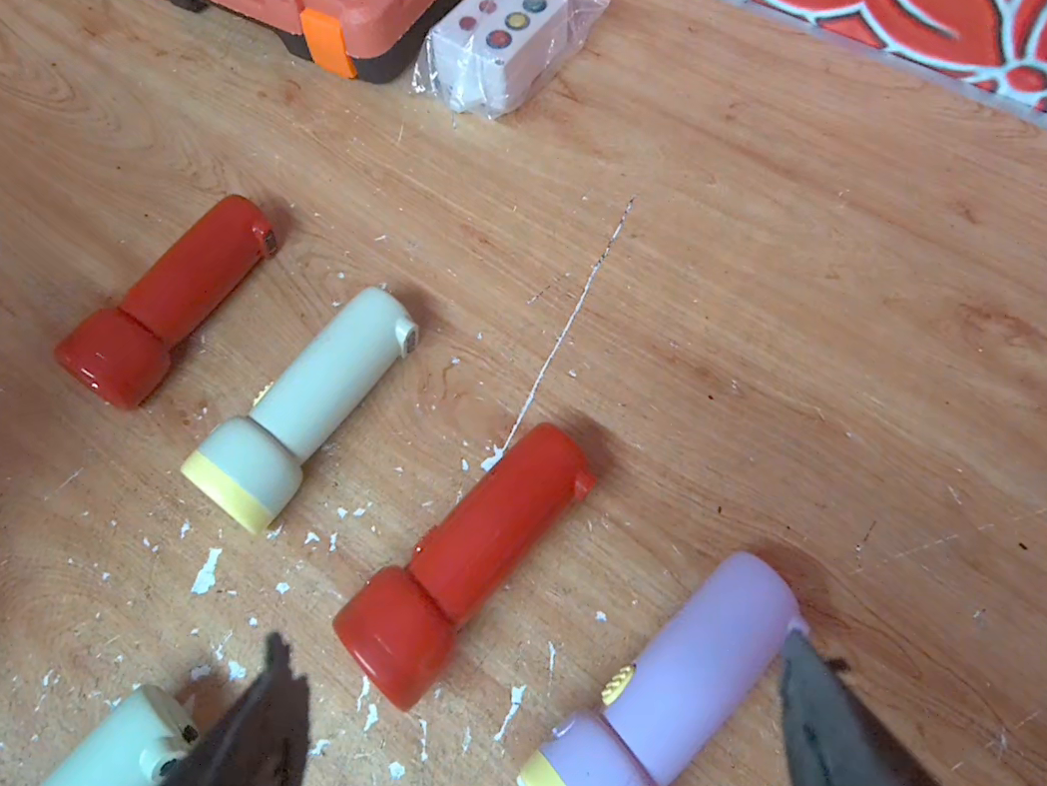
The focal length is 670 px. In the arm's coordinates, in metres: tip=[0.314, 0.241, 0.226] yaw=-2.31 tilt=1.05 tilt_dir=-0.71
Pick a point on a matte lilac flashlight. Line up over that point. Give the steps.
Matte lilac flashlight: at (597, 775)
Spot straight below the gripper: (565, 756)
Gap right in the picture: about 0.011 m
Gap up in the picture: about -0.005 m
Picture right, in the arm's axes = (cos(yaw), sin(yaw)) = (cos(-2.31), sin(-2.31)) = (-0.674, -0.739)
Picture up, in the arm's axes = (-sin(yaw), cos(yaw)) = (0.739, -0.674)
Move = gap right * picture right + gap up * picture up = 0.011 * (-0.674, -0.739) + (-0.005) * (0.739, -0.674) = (-0.011, -0.005) m
New position = tip + move = (0.314, 0.241) + (-0.011, -0.005) = (0.303, 0.236) m
Length of the move = sqrt((-0.011)^2 + (-0.005)^2) = 0.012 m
Lined up before the move (within 0.02 m)? 0.012 < 0.02, so yes
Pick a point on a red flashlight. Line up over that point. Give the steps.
Red flashlight: at (397, 621)
Spot straight below the gripper: (565, 756)
Gap right in the picture: about -0.065 m
Gap up in the picture: about 0.041 m
Picture right, in the arm's axes = (cos(yaw), sin(yaw)) = (cos(-2.31), sin(-2.31)) = (-0.674, -0.739)
Picture up, in the arm's axes = (-sin(yaw), cos(yaw)) = (0.739, -0.674)
Move = gap right * picture right + gap up * picture up = -0.065 * (-0.674, -0.739) + 0.041 * (0.739, -0.674) = (0.074, 0.020) m
New position = tip + move = (0.314, 0.241) + (0.074, 0.020) = (0.388, 0.261) m
Length of the move = sqrt(0.074^2 + 0.020^2) = 0.077 m
Lined up before the move (within 0.02 m)? 0.077 >= 0.02, so no
